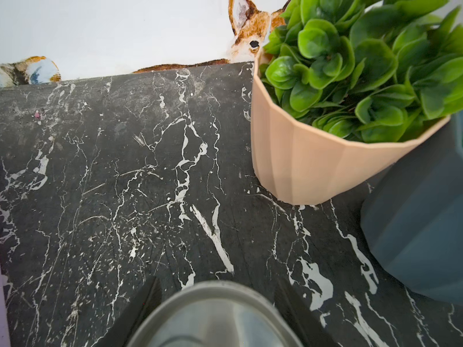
fingers to the peach pot at (x=308, y=164) how far
It measures 4.0in.

you're the gripper. is the blue pot at (x=433, y=208) less than 10in from your fingertips? Return a boolean.
true

